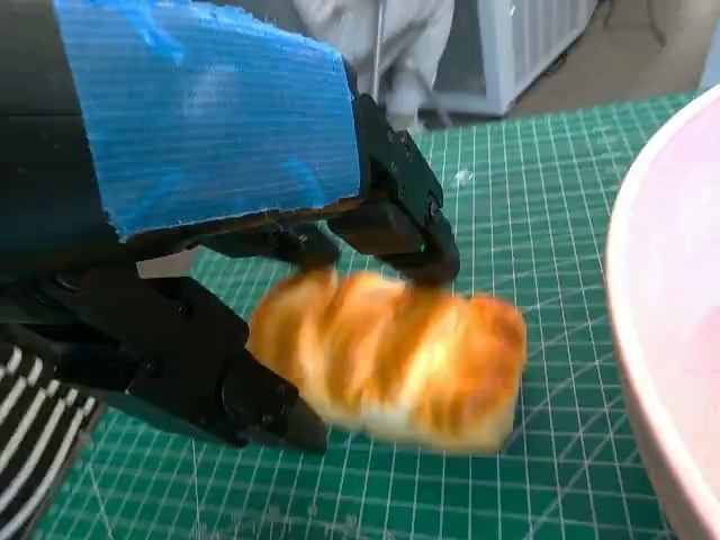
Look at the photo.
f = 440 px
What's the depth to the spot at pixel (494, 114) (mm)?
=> 1565 mm
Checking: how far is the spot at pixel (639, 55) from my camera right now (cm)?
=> 158.4 cm
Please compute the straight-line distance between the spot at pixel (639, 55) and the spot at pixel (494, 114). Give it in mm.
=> 580 mm
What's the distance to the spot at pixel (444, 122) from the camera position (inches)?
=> 59.2 in
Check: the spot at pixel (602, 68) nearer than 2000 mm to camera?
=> yes
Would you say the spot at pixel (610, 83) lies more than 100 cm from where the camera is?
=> yes
